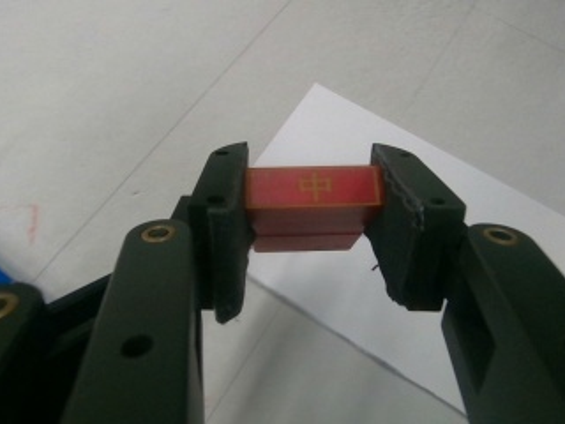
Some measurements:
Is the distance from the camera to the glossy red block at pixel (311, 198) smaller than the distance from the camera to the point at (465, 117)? yes
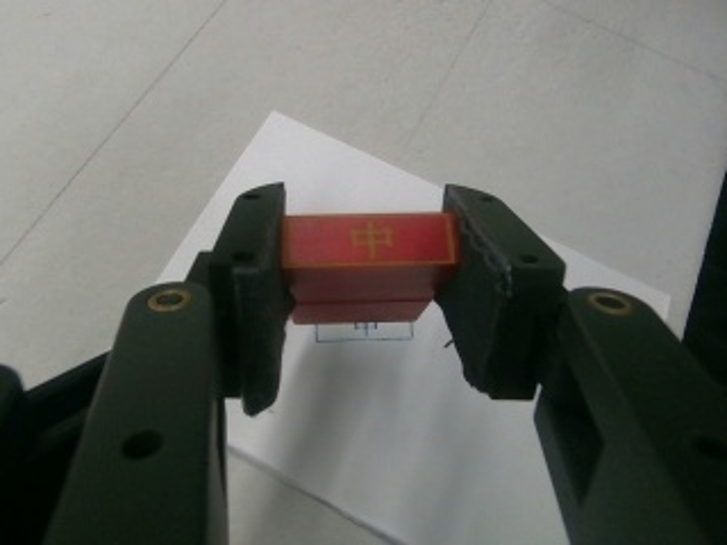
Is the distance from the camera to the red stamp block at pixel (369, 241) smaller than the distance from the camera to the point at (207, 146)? yes
